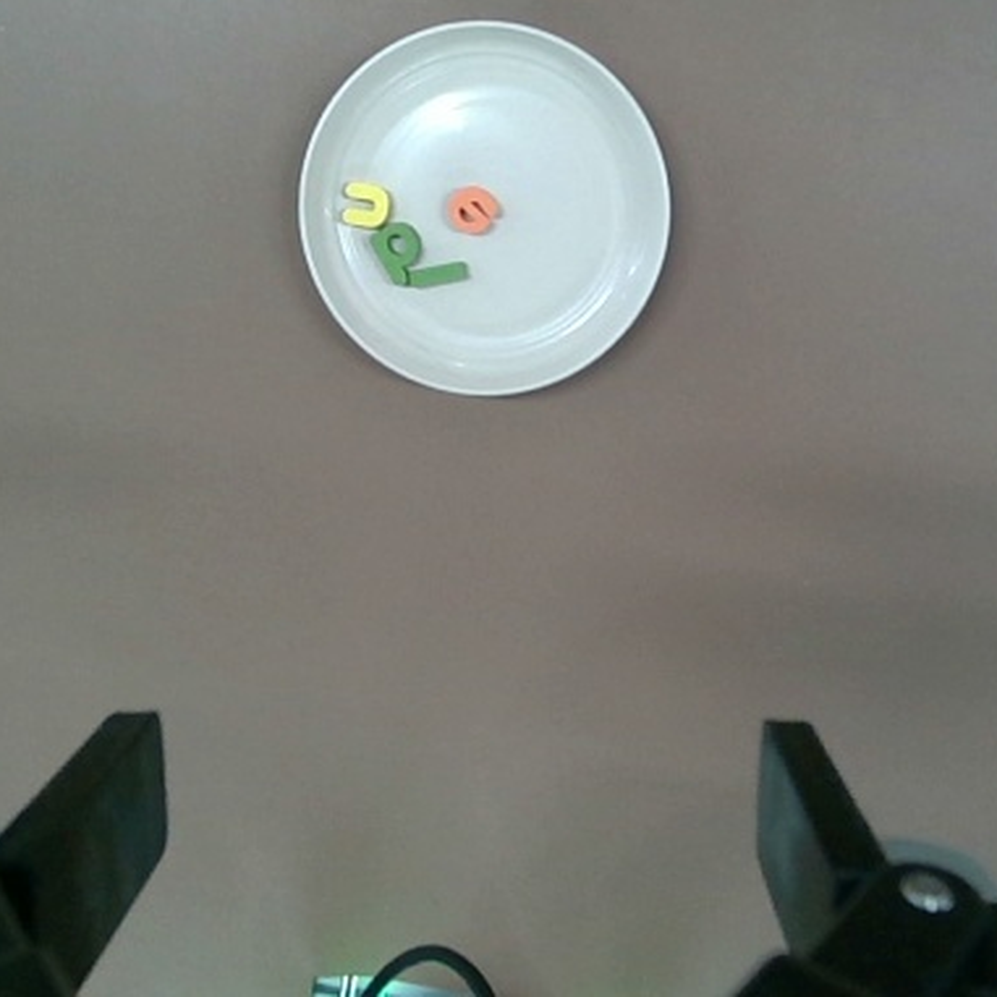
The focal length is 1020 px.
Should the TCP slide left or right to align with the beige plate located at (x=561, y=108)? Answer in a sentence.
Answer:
To line up with the beige plate located at (x=561, y=108), the gripper must shift right.
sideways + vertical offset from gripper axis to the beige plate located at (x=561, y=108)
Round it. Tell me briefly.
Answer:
The gripper should go 3 cm right and 16 cm up.
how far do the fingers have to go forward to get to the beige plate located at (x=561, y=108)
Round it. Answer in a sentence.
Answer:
To be level with the beige plate located at (x=561, y=108), the gripper must still advance 40 cm.
